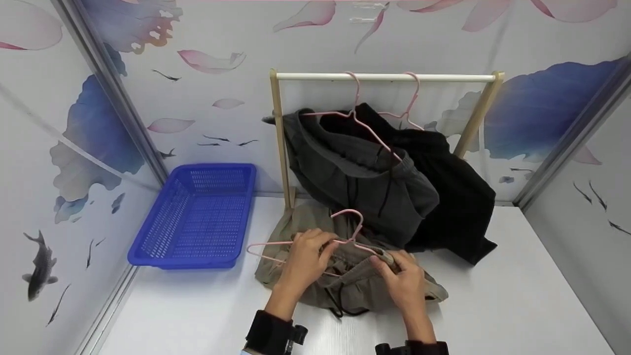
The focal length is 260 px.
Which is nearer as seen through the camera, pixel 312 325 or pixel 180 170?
pixel 312 325

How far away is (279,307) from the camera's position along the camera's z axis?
0.442m

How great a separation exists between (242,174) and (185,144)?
19.8 centimetres

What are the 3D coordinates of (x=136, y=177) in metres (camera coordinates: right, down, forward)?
(-0.525, 0.001, 0.787)

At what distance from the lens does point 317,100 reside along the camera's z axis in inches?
27.10

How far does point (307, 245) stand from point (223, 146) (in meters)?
0.485

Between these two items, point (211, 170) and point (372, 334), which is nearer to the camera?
point (372, 334)

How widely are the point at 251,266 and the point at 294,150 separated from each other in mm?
338

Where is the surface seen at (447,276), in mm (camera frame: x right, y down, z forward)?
(359, 261, 686)

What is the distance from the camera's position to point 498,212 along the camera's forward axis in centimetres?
83.9

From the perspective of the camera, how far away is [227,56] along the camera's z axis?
0.630 metres

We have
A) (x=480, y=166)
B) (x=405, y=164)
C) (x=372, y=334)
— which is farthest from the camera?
(x=480, y=166)

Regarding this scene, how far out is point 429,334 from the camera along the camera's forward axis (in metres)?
0.437

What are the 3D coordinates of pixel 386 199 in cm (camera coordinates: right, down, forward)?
(16.4, 5.0, 57.1)

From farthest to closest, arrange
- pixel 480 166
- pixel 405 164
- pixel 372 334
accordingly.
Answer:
pixel 480 166, pixel 372 334, pixel 405 164

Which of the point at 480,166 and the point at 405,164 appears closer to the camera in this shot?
the point at 405,164

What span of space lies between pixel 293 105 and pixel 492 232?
68.6 cm

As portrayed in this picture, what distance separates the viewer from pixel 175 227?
0.787 metres

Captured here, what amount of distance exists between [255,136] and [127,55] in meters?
0.362

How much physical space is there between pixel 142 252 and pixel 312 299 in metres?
0.436

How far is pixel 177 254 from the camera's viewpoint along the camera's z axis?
2.414 ft

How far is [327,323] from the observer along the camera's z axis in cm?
60.7

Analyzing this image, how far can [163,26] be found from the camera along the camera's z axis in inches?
23.07
